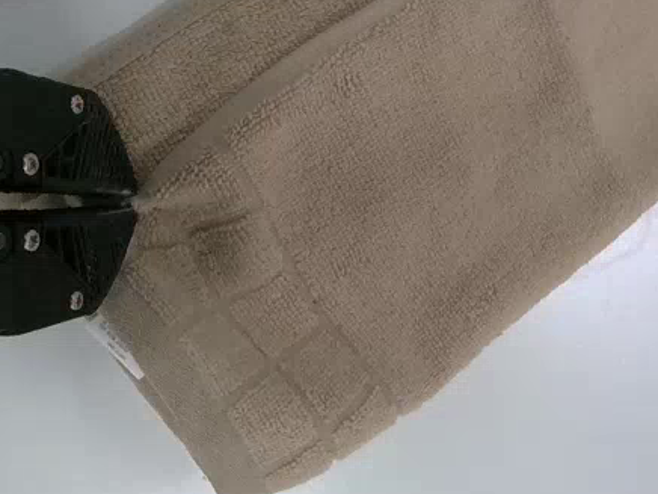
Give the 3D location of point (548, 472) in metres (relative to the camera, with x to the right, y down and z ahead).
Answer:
(0.112, 0.114, 0.310)

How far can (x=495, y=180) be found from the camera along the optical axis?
0.802 feet

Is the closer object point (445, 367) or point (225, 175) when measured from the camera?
point (225, 175)

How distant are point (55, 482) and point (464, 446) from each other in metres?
0.174

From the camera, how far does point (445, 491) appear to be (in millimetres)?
287

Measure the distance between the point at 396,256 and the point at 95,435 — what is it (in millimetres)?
129

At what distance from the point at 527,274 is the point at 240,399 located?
0.427 ft

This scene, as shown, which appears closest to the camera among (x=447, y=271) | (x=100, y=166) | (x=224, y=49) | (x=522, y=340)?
(x=100, y=166)

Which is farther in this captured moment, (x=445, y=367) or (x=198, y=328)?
(x=445, y=367)

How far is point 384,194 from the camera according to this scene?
22.7 cm

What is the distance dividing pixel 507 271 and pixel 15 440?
19.7 cm

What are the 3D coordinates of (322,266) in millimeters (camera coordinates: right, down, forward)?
(-2, 7, 223)

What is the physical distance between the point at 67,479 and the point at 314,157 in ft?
0.484

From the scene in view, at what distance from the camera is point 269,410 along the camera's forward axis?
0.716 ft

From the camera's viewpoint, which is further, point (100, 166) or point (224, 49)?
point (224, 49)

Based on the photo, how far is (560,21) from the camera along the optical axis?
23.7 centimetres

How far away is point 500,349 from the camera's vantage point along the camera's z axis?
28.0 cm

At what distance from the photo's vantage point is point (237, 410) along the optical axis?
0.702 ft

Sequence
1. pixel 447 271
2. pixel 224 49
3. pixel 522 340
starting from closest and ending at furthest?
pixel 224 49 < pixel 447 271 < pixel 522 340

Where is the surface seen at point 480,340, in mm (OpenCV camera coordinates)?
(64, 39, 254)

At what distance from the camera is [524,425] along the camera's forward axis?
296 mm

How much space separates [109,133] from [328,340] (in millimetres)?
112

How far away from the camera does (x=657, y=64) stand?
0.853 feet
